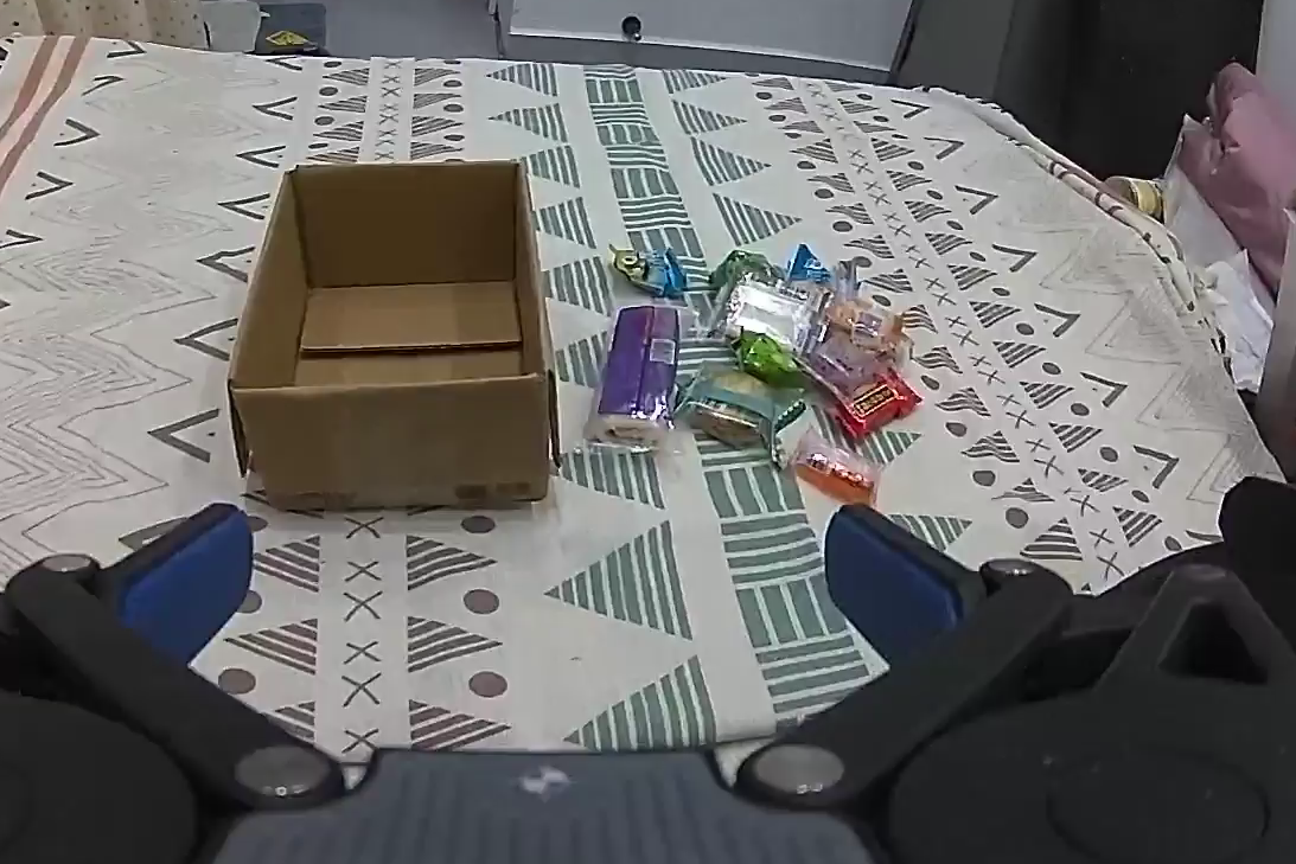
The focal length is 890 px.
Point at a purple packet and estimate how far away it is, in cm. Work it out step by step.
Pixel: (632, 416)
Edges: (603, 369), (675, 381)
Span in pixels = sqrt((675 - 603)^2 + (381 - 369)^2) = 73 px
Real span: about 4.3 cm
Depth = focal length * real span / span in pixels = 890 * 4.3 / 73 = 52.4 cm
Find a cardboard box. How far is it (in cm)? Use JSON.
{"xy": [382, 405], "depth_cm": 38.9}
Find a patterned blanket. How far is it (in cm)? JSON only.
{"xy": [6, 384], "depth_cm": 48.6}
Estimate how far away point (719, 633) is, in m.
0.41
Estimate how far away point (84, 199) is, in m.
0.65
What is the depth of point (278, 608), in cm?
40.0
